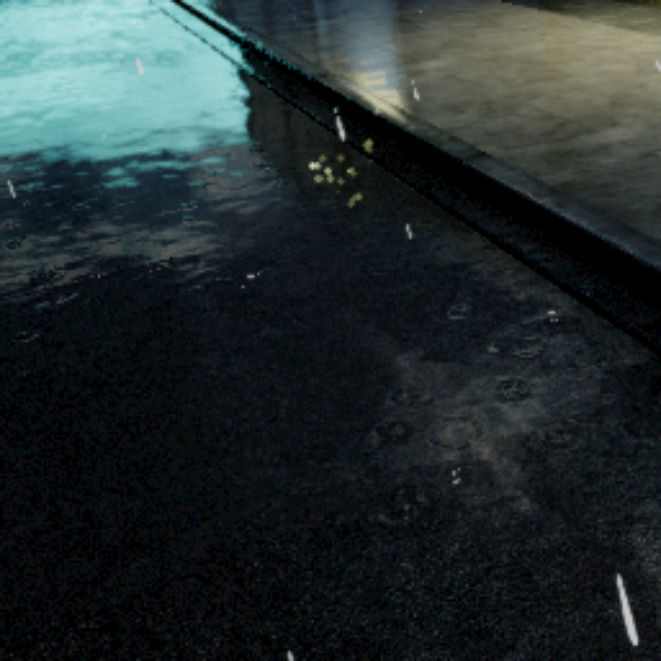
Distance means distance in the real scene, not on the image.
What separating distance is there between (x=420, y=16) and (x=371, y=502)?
43.7 ft

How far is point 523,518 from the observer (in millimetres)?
3938

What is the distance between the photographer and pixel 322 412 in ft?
16.5

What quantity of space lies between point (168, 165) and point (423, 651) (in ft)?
24.3

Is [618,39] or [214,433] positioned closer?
[214,433]

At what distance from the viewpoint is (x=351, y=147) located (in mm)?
9595

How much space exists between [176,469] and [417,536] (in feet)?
4.89

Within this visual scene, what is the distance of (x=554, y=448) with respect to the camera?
4.34m

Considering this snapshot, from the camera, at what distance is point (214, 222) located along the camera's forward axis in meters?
8.03

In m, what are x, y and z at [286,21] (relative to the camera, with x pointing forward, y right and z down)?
(16.34, -0.73, -5.99)

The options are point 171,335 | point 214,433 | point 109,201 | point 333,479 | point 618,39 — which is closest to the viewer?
point 333,479

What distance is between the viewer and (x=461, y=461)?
4395mm

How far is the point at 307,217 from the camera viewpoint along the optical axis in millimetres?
7852

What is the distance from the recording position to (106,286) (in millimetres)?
7072

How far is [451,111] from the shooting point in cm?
950

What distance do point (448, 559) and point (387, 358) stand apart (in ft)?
6.10

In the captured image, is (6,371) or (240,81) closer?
(6,371)

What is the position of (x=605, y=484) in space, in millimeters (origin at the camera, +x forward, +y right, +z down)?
(4024, 1406, 790)

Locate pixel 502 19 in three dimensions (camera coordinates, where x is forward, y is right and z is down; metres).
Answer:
(14.57, 3.16, -5.69)

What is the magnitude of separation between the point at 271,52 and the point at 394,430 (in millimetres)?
10259

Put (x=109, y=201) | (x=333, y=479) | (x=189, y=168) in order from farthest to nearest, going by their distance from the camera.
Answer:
(x=189, y=168) > (x=109, y=201) > (x=333, y=479)

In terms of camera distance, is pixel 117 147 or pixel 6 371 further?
pixel 117 147

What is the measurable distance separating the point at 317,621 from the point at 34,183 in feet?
24.1
